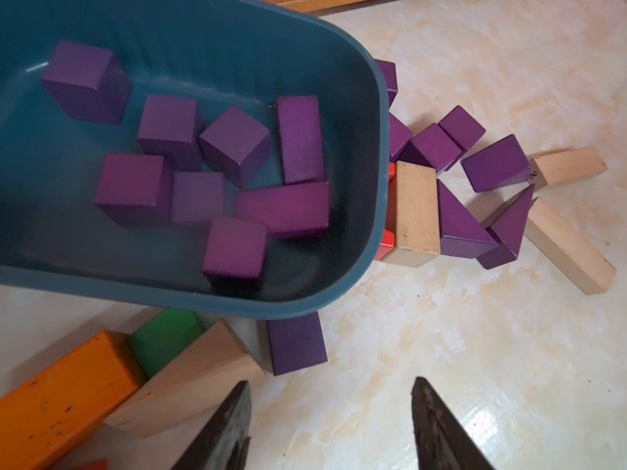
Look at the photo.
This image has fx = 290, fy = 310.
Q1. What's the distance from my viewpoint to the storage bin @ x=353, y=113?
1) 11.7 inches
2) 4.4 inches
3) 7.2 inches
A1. 3

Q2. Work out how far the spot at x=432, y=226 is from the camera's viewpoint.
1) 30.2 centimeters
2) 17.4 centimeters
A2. 2

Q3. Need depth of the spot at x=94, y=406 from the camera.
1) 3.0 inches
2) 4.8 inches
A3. 2

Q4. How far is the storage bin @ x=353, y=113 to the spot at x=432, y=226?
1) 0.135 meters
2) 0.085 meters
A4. 2

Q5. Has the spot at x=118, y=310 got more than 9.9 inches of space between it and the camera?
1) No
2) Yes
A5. 1

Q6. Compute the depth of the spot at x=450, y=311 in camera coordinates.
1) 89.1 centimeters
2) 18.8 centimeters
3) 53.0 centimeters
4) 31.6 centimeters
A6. 2

